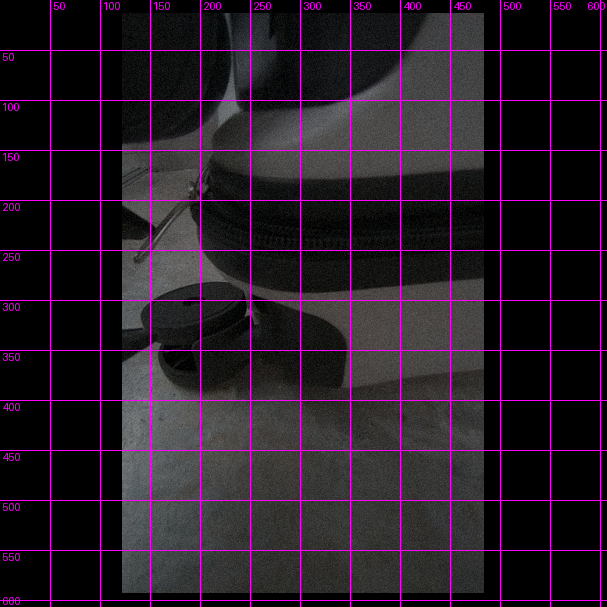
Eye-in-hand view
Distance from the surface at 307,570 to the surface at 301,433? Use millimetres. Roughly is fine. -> 46
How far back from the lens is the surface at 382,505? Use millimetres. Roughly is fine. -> 117
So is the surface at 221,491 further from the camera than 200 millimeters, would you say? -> No
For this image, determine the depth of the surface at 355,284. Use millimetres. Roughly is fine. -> 88
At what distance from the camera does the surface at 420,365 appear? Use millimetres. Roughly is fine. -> 129
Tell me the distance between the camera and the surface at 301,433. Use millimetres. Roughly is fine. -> 137
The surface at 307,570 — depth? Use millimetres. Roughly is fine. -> 102
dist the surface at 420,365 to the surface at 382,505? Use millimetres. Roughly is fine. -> 60
